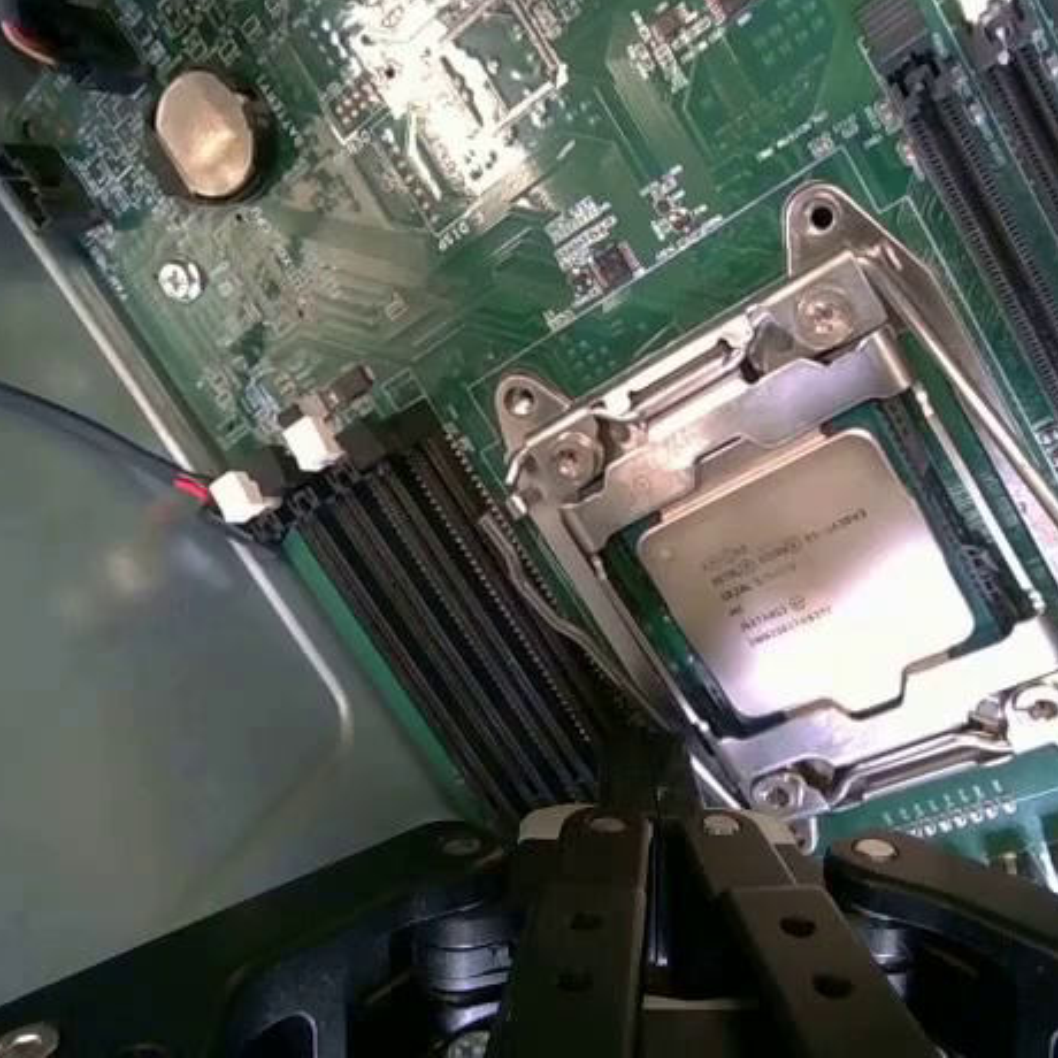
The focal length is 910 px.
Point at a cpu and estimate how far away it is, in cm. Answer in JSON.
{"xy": [817, 571], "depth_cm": 14.3}
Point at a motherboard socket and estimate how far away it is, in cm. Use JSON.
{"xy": [806, 394], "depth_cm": 13.4}
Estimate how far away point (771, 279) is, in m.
0.138
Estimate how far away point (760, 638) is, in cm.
15.0
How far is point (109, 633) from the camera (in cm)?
14.9
